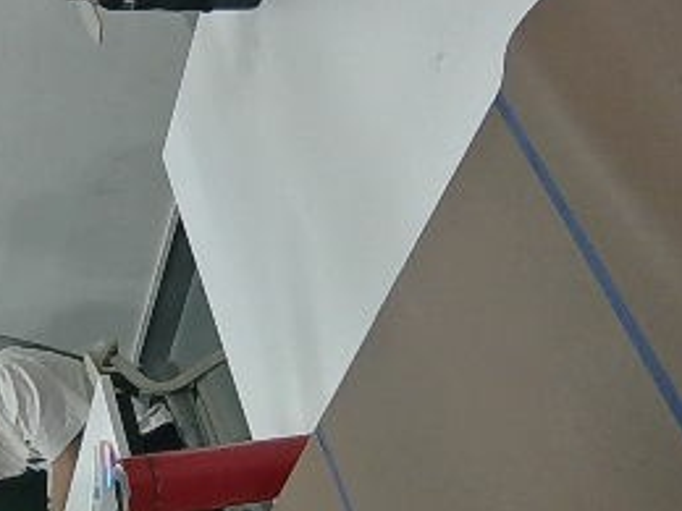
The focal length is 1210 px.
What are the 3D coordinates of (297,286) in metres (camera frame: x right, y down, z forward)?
(-0.048, 0.035, 1.340)

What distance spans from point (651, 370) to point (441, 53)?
441 mm

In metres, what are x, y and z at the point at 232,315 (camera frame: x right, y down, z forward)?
(-0.138, 0.077, 1.533)

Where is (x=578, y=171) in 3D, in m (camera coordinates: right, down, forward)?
(0.133, -0.048, 0.710)

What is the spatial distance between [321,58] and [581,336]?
1.975ft

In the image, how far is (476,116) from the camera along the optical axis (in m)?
0.997

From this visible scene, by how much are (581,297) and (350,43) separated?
541 mm

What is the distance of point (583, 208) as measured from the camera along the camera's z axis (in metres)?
0.711

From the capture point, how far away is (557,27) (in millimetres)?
715

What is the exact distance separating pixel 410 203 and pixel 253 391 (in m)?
0.469

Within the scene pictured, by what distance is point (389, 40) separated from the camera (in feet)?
3.669

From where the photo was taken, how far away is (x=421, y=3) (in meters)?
1.061

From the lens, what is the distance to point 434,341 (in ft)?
2.863

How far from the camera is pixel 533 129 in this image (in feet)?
2.447

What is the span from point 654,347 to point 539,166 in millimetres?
137

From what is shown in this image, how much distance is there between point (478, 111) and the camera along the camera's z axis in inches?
39.10

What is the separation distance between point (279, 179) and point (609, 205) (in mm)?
712

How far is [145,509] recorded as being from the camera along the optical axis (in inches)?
47.81
